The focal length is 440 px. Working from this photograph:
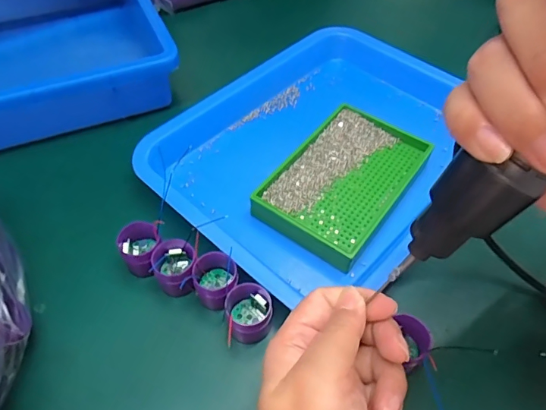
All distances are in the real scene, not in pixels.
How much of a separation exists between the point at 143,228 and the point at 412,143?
0.761 feet

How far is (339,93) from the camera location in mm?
453

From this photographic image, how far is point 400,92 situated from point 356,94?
4.5 centimetres

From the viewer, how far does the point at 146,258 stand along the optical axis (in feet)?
0.995

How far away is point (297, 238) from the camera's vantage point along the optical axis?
1.084ft

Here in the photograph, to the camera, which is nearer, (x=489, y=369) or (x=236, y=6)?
(x=489, y=369)

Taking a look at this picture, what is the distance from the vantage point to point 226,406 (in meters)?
0.273

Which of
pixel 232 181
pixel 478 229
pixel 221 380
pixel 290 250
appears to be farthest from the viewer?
pixel 232 181

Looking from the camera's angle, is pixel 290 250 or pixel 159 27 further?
pixel 159 27

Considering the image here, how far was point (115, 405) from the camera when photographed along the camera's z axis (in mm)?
280

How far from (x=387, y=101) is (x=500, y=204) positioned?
301mm

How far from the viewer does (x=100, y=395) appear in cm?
28.2

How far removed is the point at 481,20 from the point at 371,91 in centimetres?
26.9

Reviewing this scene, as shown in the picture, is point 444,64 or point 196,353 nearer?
point 196,353

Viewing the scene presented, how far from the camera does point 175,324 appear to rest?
11.95 inches

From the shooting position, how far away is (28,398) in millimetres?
279

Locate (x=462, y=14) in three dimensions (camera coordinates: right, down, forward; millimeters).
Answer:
(265, -266, 619)

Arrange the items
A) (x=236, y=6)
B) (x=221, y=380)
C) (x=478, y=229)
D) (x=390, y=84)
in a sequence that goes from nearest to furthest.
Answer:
(x=478, y=229) < (x=221, y=380) < (x=390, y=84) < (x=236, y=6)

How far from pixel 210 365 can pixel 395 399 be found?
0.127 metres

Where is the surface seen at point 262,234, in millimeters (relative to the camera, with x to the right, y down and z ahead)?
(-9, 23, 348)

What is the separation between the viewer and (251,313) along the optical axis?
297 millimetres

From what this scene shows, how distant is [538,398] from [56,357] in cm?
31.3

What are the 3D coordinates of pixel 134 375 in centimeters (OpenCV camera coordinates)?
(-9.0, 11.1, 28.9)
